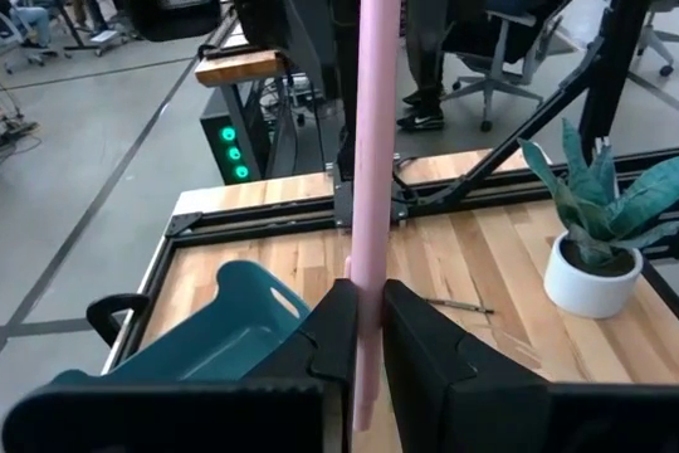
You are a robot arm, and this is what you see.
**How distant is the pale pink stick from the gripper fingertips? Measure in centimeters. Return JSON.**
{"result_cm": 6.5}

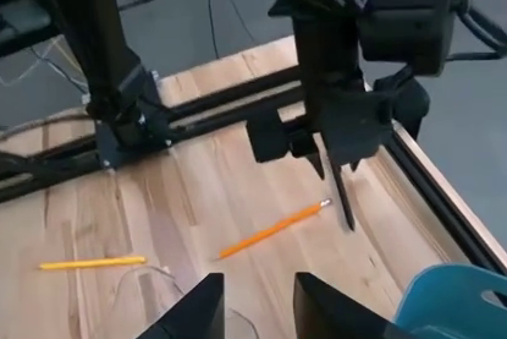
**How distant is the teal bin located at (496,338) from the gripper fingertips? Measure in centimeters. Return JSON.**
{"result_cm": 42.4}

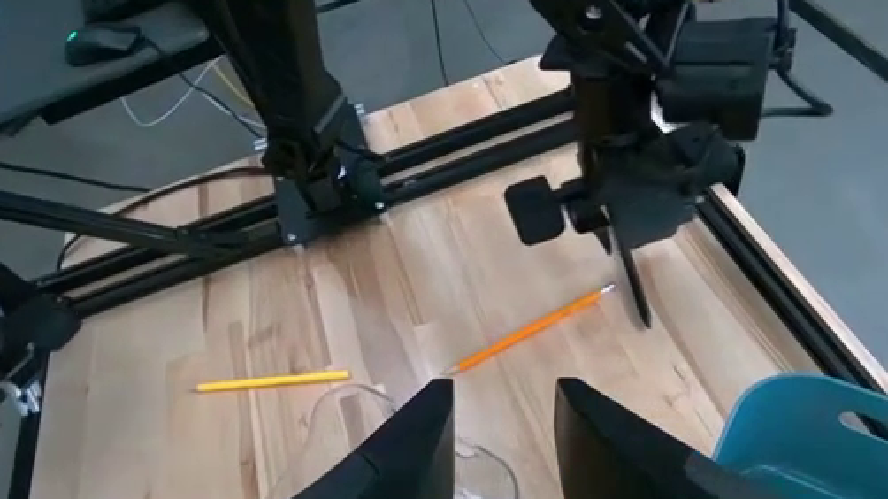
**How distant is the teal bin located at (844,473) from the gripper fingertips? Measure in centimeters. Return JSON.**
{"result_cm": 42.6}

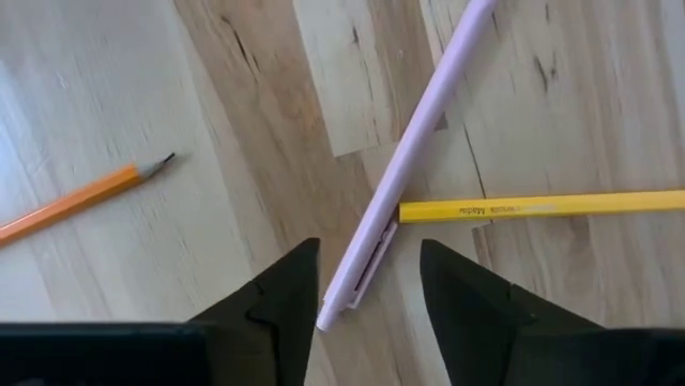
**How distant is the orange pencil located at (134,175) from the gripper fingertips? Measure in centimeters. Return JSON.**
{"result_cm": 10.0}

